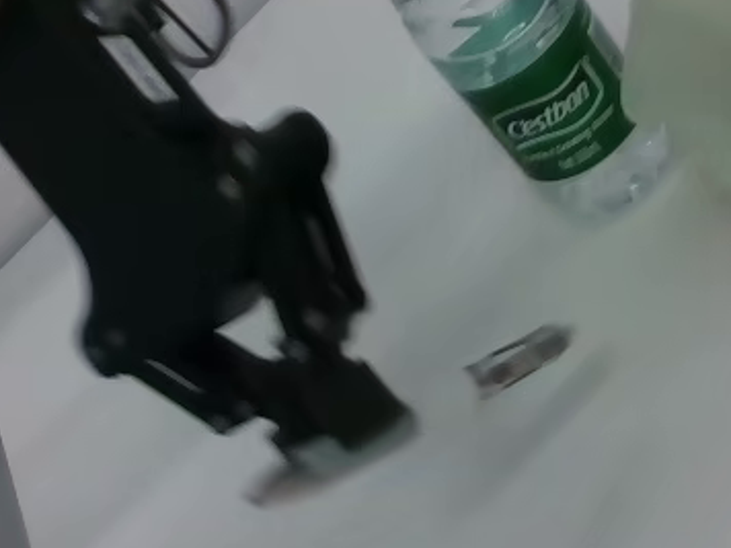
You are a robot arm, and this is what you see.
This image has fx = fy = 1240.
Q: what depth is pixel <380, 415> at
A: Around 35.7 cm.
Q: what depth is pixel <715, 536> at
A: Around 36.9 cm.
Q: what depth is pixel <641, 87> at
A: Around 44.2 cm.
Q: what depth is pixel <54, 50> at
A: Around 32.9 cm.
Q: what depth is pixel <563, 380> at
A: Around 45.2 cm.
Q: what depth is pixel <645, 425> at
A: Around 41.4 cm.
